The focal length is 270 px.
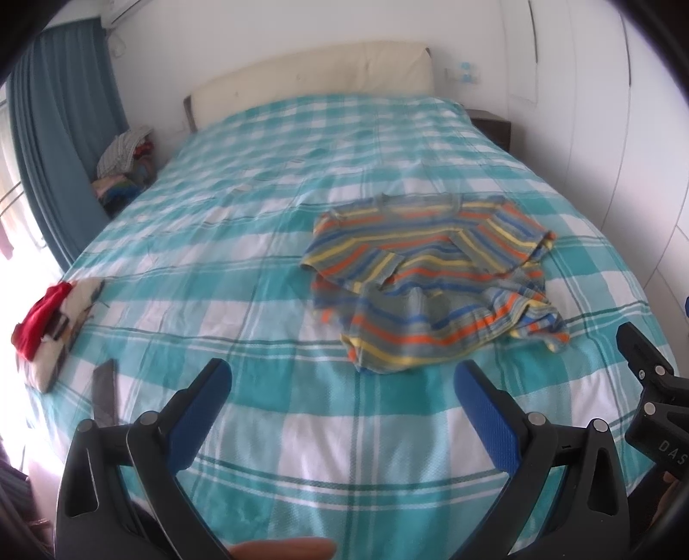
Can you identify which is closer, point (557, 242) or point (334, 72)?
point (557, 242)

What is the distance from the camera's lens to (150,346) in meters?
0.36

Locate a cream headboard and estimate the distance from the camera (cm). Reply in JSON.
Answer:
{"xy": [315, 73], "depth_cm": 122.2}

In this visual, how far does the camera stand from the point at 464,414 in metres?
0.23

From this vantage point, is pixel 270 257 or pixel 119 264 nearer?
pixel 270 257

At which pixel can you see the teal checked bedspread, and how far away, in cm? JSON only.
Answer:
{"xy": [267, 276], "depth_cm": 43.4}

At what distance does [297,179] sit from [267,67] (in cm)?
119.9

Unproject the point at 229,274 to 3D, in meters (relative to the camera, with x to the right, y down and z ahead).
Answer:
(-0.201, -0.019, 0.453)

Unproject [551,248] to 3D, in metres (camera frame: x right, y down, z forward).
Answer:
(0.375, -0.066, 0.360)

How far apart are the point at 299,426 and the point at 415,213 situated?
1.344 feet

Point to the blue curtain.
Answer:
(56,129)

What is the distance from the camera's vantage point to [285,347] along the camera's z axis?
332mm

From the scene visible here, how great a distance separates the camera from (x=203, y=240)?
56.3 cm

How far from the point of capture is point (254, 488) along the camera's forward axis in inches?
8.02

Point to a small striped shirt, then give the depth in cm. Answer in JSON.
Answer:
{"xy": [431, 276], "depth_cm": 36.7}

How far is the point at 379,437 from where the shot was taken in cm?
23.2

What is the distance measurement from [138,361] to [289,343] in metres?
0.28

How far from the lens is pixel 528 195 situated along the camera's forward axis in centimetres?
47.7

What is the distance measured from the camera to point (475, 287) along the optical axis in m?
0.34

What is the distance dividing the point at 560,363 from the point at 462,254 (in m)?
0.23

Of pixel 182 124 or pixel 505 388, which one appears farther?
pixel 182 124
